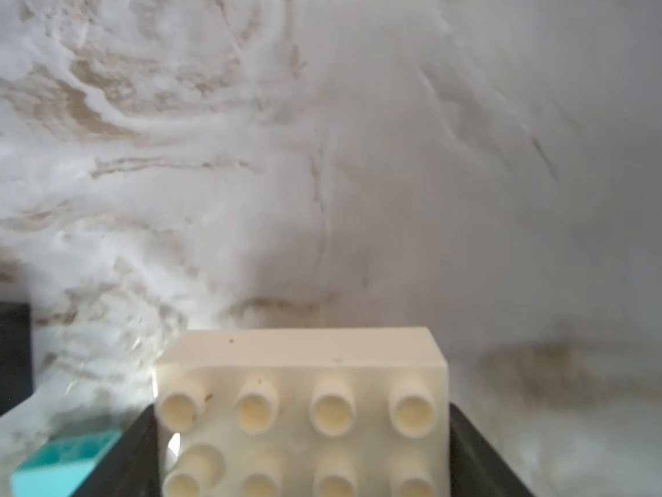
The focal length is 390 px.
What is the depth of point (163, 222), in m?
0.126
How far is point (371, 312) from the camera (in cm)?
11.7
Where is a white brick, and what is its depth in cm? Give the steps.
Pixel: (299, 358)
Edges: (159, 426), (449, 424)
Size in pixels = √((449 - 159)² + (426 - 424)²) = 290 px
Physical size ≈ 6.0 cm
Depth = focal length × physical size / size in pixels = 390 × 6.0 / 290 = 8.1 cm
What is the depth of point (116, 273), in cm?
13.0
